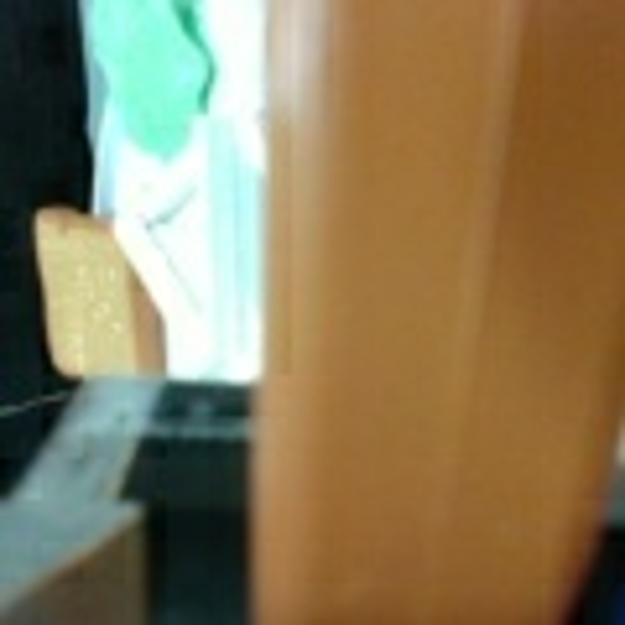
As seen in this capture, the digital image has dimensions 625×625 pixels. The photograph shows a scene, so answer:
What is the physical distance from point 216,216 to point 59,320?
0.161 meters

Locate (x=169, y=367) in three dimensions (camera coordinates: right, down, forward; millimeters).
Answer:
(-75, 13, 350)

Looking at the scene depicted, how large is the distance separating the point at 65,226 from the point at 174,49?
0.397 feet

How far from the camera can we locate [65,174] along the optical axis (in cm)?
53.2

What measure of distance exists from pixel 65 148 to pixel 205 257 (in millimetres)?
314

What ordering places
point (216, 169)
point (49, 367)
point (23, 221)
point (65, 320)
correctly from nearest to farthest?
point (216, 169) < point (65, 320) < point (23, 221) < point (49, 367)

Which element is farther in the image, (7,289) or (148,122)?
(7,289)

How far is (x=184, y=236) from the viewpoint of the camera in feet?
1.005

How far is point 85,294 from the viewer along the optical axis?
362 mm

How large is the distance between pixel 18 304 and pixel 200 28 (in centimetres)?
41.3

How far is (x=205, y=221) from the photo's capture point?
25.7cm

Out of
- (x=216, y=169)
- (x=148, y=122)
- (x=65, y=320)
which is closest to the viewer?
(x=216, y=169)

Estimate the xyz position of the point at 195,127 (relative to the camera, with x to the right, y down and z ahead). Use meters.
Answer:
(-0.045, -0.067, 0.252)

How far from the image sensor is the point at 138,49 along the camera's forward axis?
0.293 metres

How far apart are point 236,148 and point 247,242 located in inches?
1.22

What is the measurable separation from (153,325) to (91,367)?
47 mm

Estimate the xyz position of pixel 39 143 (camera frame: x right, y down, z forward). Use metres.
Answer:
(-0.195, -0.127, 0.520)

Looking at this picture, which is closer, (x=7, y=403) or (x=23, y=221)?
(x=23, y=221)

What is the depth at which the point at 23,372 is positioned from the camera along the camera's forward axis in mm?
703

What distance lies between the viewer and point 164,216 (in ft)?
1.031

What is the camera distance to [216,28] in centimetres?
26.4

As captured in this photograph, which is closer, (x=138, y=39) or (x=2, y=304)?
(x=138, y=39)

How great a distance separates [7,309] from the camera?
624 mm
